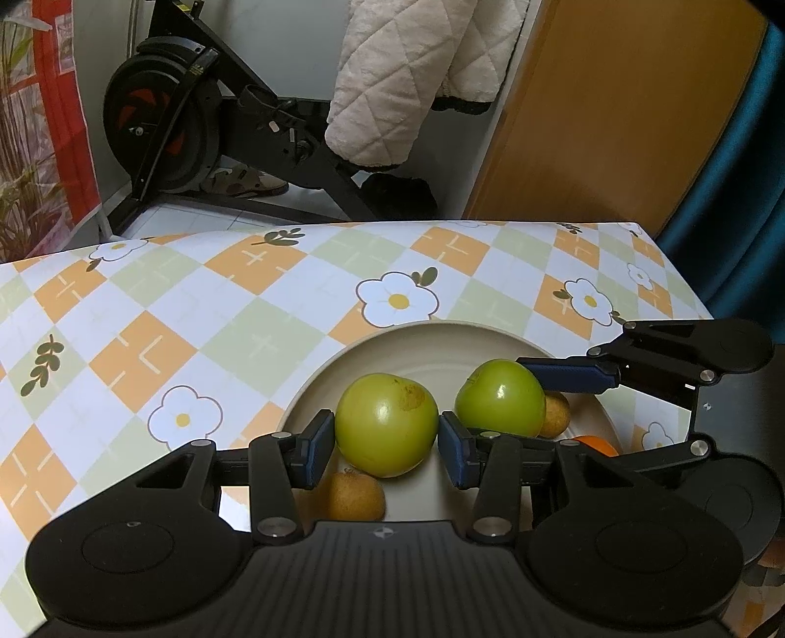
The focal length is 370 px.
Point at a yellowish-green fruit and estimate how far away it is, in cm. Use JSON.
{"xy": [385, 415], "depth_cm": 14.1}
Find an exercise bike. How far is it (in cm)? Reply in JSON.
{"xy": [170, 125], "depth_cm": 74.8}
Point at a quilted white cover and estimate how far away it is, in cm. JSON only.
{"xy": [405, 52], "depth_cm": 44.2}
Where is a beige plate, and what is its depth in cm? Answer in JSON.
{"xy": [431, 353], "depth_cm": 20.8}
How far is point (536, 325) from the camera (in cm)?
26.5
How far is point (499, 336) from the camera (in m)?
0.213
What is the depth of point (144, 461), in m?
0.153
